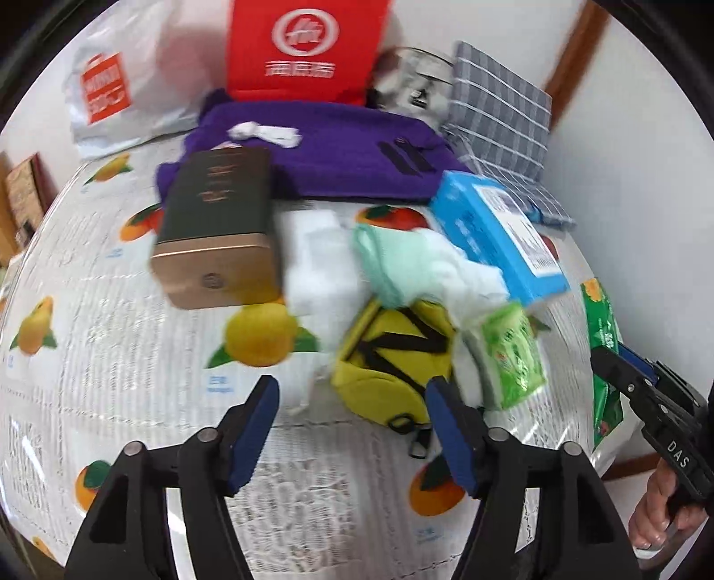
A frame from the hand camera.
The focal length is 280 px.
1. Which is further into the scene, the light green tissue pack at (513, 353) or the purple towel at (339, 152)?
purple towel
2. Give me the range from the camera to the mint-and-white cloth at (402, 263). (Unit: m) No need to be exact. Just the number.
0.17
3. i need the depth for the spot at (563, 276)
(Unit: m) No need to be exact. Just the number.
0.22
4. Depth estimate for the spot at (374, 191), please. (Unit: m) No need to be exact. Just the number.
0.26
